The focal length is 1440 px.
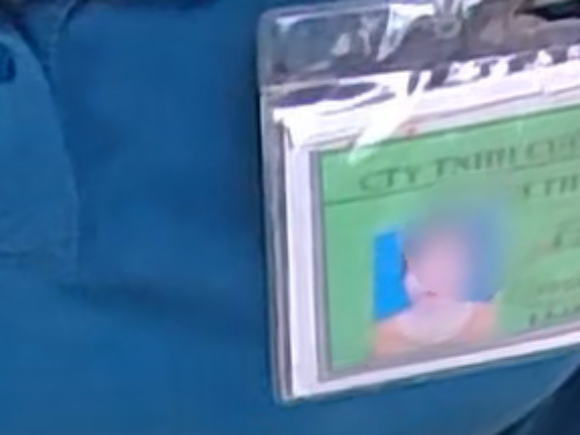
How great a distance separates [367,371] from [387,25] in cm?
7.2

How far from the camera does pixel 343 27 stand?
23.0cm

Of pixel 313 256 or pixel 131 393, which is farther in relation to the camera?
pixel 131 393

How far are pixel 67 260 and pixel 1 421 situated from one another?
0.116 feet

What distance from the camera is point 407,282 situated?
26.2 cm

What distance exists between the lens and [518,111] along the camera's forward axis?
0.803 ft

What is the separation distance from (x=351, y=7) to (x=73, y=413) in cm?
10.1

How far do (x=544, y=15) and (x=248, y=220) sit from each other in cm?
6.7

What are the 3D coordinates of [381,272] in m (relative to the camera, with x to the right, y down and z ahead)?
(0.016, 0.010, 0.259)

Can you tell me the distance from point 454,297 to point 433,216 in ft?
0.07

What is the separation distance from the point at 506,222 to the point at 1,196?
0.298ft

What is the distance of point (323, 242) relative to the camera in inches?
9.90

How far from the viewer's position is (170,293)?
0.27 m

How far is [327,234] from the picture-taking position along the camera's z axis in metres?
0.25

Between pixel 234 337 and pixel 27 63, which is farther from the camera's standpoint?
pixel 234 337

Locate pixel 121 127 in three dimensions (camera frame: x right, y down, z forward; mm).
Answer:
(-29, -16, 256)

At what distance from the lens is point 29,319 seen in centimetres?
27.3

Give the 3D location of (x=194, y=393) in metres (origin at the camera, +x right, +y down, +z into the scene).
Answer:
(-0.018, 0.034, 0.279)

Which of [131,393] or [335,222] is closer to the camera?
[335,222]

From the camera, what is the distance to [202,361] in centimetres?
27.6

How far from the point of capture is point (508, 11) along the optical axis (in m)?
0.23
